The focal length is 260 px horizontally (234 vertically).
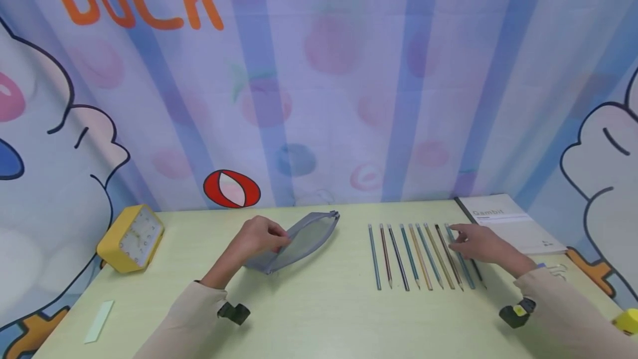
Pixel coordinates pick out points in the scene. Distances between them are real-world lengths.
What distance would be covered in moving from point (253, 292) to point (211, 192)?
30.2 centimetres

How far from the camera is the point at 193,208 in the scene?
698mm

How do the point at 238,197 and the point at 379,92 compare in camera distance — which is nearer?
the point at 379,92

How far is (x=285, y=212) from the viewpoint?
0.69 metres

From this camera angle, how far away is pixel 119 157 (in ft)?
1.94

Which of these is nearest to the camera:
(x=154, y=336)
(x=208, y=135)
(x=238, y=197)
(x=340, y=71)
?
(x=154, y=336)

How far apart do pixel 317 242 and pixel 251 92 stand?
1.205ft

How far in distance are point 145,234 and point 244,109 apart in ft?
1.27

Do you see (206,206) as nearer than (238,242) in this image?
No

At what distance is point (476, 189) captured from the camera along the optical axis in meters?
0.70

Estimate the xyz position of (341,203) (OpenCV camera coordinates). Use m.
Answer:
(0.059, 0.073, 0.723)

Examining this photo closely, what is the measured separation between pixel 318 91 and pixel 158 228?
52.7 centimetres

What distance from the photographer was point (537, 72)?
1.687 ft

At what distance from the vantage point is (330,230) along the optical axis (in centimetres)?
57.8

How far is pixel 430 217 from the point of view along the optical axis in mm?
661

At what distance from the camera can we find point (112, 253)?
496 mm

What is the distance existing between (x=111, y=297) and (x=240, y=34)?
598mm

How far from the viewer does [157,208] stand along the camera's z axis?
70.0 cm

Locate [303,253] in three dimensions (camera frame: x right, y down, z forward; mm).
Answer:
(-34, 167, 527)

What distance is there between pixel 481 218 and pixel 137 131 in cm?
83.9

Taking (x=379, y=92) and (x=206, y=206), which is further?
(x=206, y=206)

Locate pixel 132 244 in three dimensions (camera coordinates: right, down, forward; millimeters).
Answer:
(-394, 149, 542)

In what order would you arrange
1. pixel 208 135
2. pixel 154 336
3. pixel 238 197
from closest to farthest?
pixel 154 336 < pixel 208 135 < pixel 238 197
